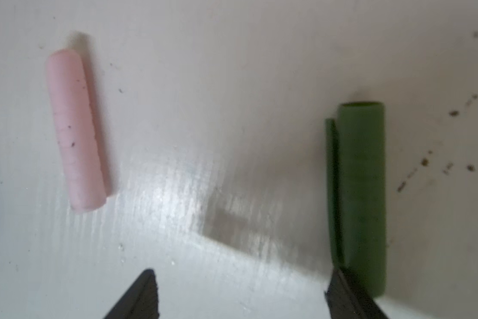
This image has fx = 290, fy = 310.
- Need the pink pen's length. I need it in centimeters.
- 5.6 centimetres
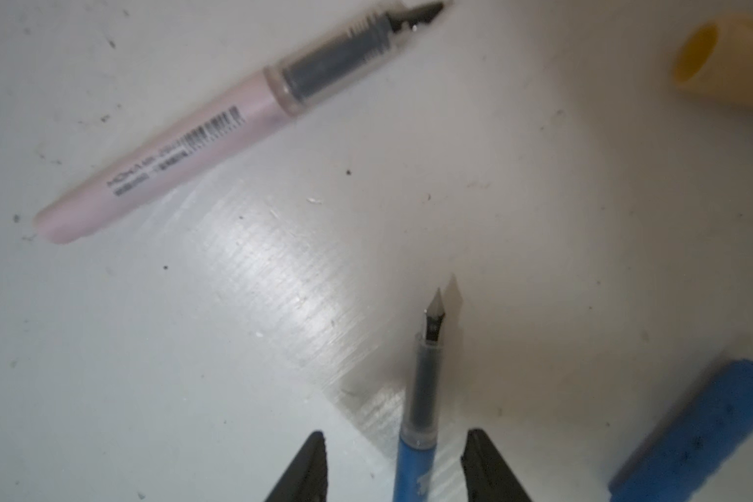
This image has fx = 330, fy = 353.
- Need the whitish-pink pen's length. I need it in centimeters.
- 11.5 centimetres
